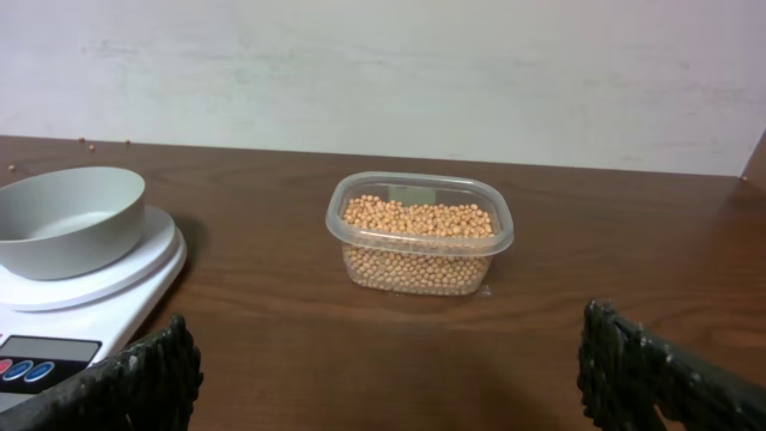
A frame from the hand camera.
* **fingertips → the scale at (73, 317) (centimeters):** 29.6
* **the bowl at (73, 208) from gripper fingertips (centimeters):** 38.2
